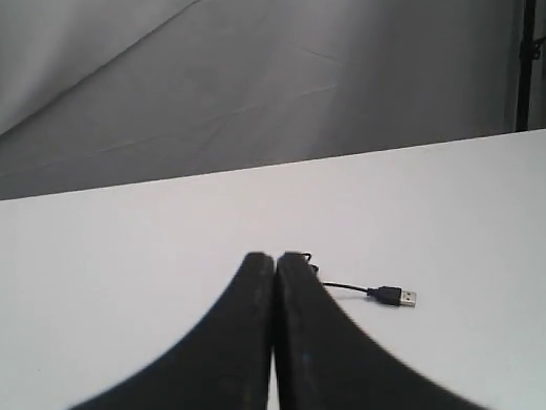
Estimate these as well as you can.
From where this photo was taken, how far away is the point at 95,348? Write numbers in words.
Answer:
seventeen inches
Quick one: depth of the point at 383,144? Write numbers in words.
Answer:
forty inches
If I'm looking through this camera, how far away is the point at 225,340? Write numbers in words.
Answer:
three inches
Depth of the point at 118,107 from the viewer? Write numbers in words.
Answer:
thirty-nine inches
